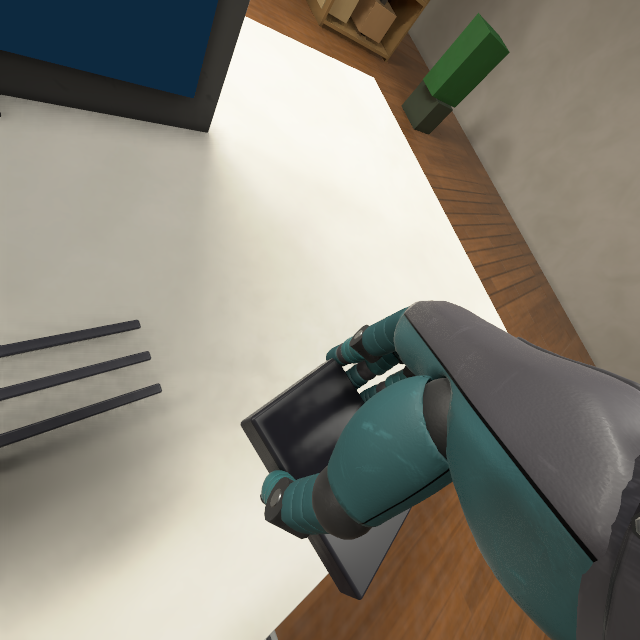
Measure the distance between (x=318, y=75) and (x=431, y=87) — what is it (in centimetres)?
271.7

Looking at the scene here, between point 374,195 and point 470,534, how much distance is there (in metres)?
1.69

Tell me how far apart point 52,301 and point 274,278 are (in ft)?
0.83

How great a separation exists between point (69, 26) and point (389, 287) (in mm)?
542

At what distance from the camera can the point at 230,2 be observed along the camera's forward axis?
33.7 cm

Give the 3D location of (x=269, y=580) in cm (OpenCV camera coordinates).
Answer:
(-5.2, 26.8, 30.8)

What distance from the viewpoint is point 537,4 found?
10.662 ft

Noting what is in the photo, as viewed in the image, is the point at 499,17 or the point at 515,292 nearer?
the point at 515,292

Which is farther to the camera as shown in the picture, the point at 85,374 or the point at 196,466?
the point at 196,466

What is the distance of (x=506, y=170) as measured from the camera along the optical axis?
3780 mm

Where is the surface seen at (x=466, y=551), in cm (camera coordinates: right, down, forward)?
(70.2, 110.9, 143.3)

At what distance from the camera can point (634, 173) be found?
3.00 meters

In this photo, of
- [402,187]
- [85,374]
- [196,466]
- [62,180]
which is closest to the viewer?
[85,374]

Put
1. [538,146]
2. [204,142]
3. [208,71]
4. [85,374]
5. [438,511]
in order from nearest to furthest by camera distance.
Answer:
1. [85,374]
2. [208,71]
3. [204,142]
4. [438,511]
5. [538,146]

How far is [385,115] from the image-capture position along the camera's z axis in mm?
903

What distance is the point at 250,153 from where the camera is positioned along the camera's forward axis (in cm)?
52.0

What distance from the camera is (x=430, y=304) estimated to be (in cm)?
11.6

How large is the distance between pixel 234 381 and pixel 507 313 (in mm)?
2939

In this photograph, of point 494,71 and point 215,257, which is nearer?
point 215,257

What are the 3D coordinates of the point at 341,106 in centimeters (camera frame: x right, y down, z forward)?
(5.5, -54.8, 76.7)

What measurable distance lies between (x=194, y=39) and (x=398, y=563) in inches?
64.57

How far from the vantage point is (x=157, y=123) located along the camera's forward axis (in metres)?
0.43

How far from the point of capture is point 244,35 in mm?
640
